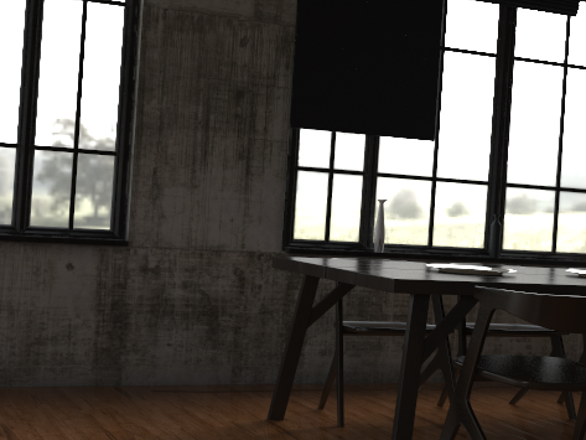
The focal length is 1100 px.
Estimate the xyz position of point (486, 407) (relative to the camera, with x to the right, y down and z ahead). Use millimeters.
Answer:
(1349, 1305, 7616)

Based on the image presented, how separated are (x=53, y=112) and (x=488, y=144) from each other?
11.4 feet

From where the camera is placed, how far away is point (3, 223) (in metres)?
7.41

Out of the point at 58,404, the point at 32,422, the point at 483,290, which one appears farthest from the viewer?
the point at 58,404

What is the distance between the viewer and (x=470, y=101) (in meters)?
8.74

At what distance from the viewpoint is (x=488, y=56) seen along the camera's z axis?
878 centimetres

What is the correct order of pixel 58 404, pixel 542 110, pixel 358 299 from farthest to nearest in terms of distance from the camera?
pixel 542 110
pixel 358 299
pixel 58 404

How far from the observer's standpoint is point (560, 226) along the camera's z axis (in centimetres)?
912

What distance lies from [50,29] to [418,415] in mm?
3562

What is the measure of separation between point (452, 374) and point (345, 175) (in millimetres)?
1961

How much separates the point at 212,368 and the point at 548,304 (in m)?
3.47

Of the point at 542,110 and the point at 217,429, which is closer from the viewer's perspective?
the point at 217,429

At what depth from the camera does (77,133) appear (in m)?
7.56

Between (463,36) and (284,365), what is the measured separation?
11.1 ft

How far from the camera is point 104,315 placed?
7.59m

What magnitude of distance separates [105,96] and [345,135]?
184 centimetres

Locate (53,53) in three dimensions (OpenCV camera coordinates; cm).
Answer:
(-161, -112, 749)

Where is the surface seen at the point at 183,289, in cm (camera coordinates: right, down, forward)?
(-76, 49, 779)

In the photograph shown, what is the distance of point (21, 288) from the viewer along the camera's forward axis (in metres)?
7.37

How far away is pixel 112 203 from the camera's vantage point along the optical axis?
7679mm

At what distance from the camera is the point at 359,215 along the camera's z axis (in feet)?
27.6

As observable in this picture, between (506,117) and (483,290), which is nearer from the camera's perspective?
(483,290)

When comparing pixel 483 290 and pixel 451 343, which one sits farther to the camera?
pixel 451 343
